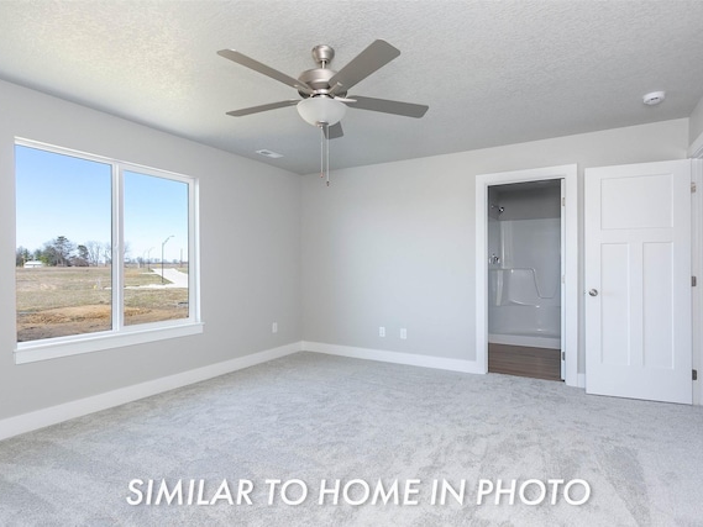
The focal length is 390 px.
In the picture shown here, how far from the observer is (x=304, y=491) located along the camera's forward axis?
2010 mm

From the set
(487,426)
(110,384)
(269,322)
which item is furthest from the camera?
(269,322)

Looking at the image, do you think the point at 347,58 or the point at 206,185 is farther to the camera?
the point at 206,185

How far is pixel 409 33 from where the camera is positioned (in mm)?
2113

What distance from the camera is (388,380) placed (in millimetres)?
3944

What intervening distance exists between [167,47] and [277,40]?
651 millimetres

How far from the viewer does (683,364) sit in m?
3.19

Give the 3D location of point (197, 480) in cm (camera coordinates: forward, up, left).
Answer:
(214, -118, 84)

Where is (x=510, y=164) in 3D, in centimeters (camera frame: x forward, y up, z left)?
(409, 104, -168)

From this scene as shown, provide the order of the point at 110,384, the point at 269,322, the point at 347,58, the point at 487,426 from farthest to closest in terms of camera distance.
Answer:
the point at 269,322, the point at 110,384, the point at 487,426, the point at 347,58

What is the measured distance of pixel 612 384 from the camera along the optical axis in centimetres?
342

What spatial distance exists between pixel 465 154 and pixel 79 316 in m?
4.02

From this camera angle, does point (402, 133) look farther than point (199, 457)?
Yes

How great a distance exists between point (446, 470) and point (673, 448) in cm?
149

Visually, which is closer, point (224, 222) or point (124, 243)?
point (124, 243)

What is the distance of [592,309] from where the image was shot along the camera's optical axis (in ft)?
11.6

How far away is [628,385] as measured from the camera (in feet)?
11.0

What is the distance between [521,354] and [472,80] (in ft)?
12.2

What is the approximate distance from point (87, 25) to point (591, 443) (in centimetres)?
381

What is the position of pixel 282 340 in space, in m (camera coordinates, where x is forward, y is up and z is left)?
(5.16, -1.01, 0.91)

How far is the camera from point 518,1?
1850mm

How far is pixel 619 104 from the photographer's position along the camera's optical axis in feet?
9.95

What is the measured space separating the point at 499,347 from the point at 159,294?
14.7ft
